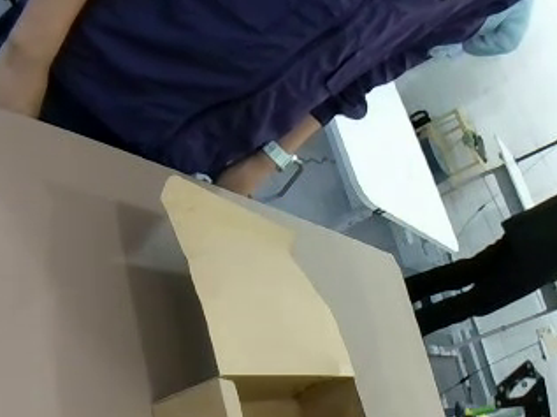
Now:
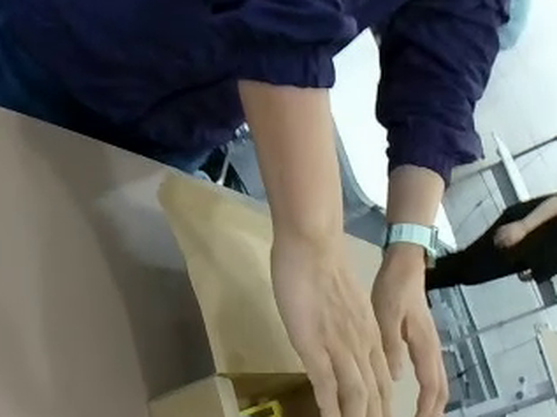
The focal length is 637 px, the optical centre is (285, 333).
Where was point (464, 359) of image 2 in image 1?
[467, 364]
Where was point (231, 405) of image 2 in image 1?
[234, 407]
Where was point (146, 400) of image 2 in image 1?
[150, 402]
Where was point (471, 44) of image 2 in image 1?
moved
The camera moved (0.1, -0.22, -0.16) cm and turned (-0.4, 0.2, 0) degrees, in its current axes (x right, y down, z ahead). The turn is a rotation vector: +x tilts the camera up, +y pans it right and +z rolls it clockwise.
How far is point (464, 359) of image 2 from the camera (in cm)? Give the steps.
Match in image 1: (467, 364)
Lens distortion: too large to triangulate
Estimated depth ≈ 393.2 cm
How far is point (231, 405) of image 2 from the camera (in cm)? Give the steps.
Match in image 1: (234, 407)
Lens distortion: small
Without the rotation = (234, 407) rotated by (0.4, -0.2, 0) degrees = (232, 403)
Parallax in y = 403 − 405 = -2 px, too small to triangulate
Estimated depth ≈ 51.9 cm
